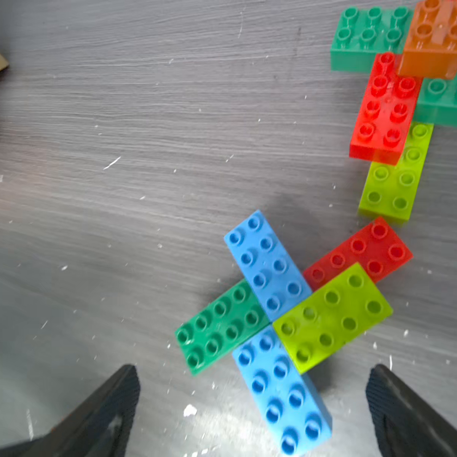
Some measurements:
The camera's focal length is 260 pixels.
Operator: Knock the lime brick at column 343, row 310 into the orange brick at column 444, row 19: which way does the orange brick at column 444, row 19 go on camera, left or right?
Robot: right
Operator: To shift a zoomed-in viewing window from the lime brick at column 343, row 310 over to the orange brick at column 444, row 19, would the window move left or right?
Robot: right
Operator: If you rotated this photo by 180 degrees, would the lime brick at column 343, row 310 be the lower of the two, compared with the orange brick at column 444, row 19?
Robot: no
